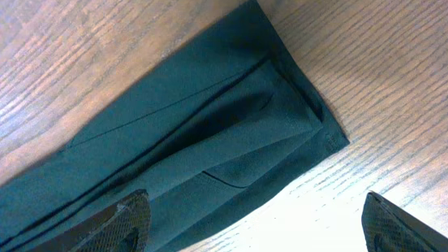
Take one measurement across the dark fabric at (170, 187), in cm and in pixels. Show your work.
Real size ≈ 13.8 cm
Opposite edges: (111, 104), (205, 237)
Size in the image = sqrt((205 - 111)^2 + (237 - 104)^2) = 163 px
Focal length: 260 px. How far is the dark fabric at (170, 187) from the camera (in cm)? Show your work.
Depth = focal length * real size / size in the image = 260 * 13.8 / 163 = 22.0 cm
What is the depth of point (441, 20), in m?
0.173
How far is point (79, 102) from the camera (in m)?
0.229
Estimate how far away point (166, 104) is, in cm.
21.4
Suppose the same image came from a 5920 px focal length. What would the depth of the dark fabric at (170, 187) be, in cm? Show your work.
Depth = focal length * real size / size in the image = 5920 * 13.8 / 163 = 501.2 cm
